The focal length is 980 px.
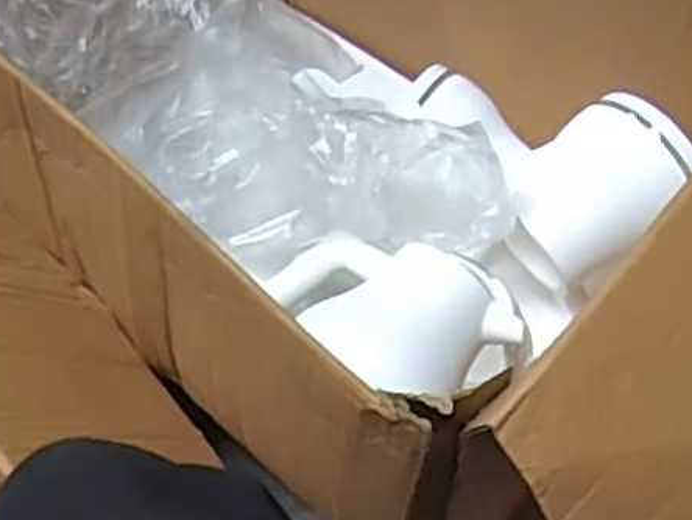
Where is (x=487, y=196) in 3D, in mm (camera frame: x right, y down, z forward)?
(111, -50, 770)

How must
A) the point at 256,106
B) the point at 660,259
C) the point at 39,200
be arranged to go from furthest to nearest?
the point at 256,106 > the point at 39,200 > the point at 660,259

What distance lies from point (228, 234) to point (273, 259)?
0.132ft

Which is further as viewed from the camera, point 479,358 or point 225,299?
point 479,358

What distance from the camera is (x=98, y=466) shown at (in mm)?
384

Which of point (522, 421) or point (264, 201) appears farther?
point (264, 201)

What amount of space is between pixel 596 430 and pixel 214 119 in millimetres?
427

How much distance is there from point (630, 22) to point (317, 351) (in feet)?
1.637

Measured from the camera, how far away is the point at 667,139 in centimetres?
77.9

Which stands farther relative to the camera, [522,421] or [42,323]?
[42,323]

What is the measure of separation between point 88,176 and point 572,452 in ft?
1.097

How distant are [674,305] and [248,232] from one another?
0.321 m

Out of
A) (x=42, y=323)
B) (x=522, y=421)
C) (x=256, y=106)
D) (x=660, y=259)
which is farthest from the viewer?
(x=256, y=106)

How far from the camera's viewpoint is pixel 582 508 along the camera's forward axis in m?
0.524

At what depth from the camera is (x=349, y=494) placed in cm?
58.8

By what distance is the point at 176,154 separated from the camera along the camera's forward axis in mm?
781

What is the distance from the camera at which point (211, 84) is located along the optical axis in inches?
31.49

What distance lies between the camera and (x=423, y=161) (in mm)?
728

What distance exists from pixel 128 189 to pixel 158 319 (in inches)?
4.39

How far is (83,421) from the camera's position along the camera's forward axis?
581 mm

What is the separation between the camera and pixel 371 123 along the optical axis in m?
0.724

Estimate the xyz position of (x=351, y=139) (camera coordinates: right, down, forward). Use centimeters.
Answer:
(0.4, -8.8, 71.9)

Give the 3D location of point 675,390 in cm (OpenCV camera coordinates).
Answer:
(18.7, 7.4, 55.4)
